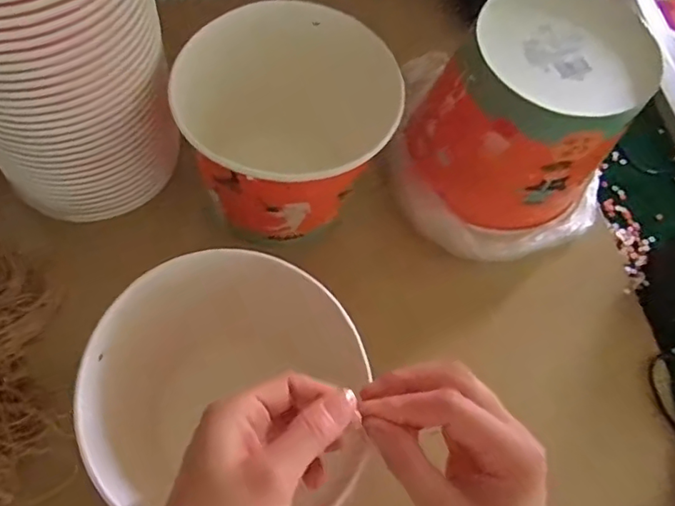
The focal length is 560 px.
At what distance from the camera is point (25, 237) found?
1.518 ft

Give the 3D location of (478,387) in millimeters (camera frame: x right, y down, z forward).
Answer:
(68, 67, 286)

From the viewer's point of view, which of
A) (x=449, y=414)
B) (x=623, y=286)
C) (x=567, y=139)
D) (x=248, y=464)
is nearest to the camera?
(x=248, y=464)

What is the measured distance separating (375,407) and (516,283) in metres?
0.27

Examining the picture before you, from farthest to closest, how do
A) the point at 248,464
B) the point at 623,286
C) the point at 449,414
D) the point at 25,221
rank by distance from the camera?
the point at 623,286
the point at 25,221
the point at 449,414
the point at 248,464

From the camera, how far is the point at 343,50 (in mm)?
450

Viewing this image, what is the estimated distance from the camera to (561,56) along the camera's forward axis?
43.2 cm

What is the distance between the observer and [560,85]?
0.42m

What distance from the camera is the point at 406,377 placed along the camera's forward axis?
0.29 m

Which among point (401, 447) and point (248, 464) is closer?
point (248, 464)

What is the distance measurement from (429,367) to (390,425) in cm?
3.7

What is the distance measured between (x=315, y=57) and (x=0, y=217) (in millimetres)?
306

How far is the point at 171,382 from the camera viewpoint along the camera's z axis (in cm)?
37.6

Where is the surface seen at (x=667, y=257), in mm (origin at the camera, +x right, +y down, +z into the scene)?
(282, 4, 529)

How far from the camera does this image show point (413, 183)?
504 mm

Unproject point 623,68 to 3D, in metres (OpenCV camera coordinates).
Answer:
(0.200, -0.131, 0.433)

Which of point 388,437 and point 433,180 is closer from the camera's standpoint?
point 388,437

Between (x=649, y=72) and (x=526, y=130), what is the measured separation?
0.348 feet

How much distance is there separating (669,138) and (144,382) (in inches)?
22.33

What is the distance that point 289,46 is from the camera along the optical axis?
0.45m

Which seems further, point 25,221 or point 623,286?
point 623,286

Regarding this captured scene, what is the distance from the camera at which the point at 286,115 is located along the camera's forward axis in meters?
0.47

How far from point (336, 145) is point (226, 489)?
332 millimetres
